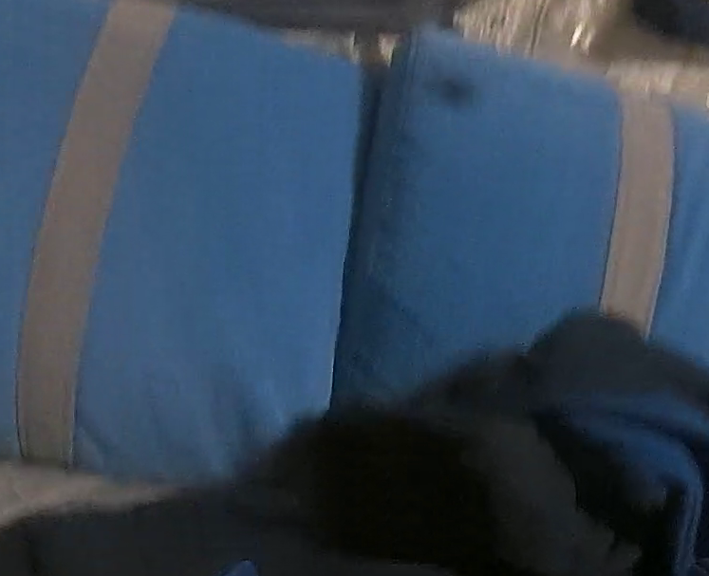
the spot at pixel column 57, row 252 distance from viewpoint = 41.7 centimeters
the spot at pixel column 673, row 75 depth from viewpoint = 58.6 centimeters
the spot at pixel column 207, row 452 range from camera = 45.1 centimeters
